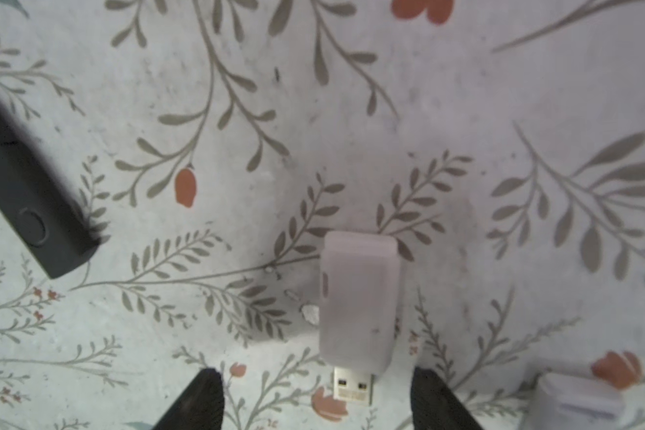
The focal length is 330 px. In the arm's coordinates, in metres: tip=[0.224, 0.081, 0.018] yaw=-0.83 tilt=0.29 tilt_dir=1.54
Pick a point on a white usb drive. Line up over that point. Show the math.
White usb drive: at (358, 301)
Spot straight below the gripper: (325, 364)
Offset right in the picture: about 0.011 m
Offset up in the picture: about 0.027 m
Picture right, in the arm's axes = (cos(yaw), sin(yaw)) = (cos(-0.83), sin(-0.83)) = (0.675, -0.738)
Picture up, in the arm's axes = (-sin(yaw), cos(yaw)) = (0.738, 0.675)
Move = offset right * picture right + offset up * picture up = 0.011 * (0.675, -0.738) + 0.027 * (0.738, 0.675) = (0.027, 0.010) m
Goal = tip + move = (0.224, 0.081) + (0.027, 0.010) = (0.251, 0.091) m
Length of the move = sqrt(0.027^2 + 0.010^2) = 0.029 m
Lined up already (within 0.02 m)? 0.029 >= 0.02, so no
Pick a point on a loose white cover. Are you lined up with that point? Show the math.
Loose white cover: at (570, 418)
Spot straight below the gripper: (325, 364)
Offset right in the picture: about 0.066 m
Offset up in the picture: about 0.002 m
Picture right, in the arm's axes = (cos(yaw), sin(yaw)) = (cos(-0.83), sin(-0.83)) = (0.675, -0.738)
Picture up, in the arm's axes = (-sin(yaw), cos(yaw)) = (0.738, 0.675)
Move = offset right * picture right + offset up * picture up = 0.066 * (0.675, -0.738) + 0.002 * (0.738, 0.675) = (0.046, -0.047) m
Goal = tip + move = (0.224, 0.081) + (0.046, -0.047) = (0.270, 0.034) m
Length of the move = sqrt(0.046^2 + (-0.047)^2) = 0.066 m
Lined up (within 0.02 m)? 0.066 >= 0.02, so no
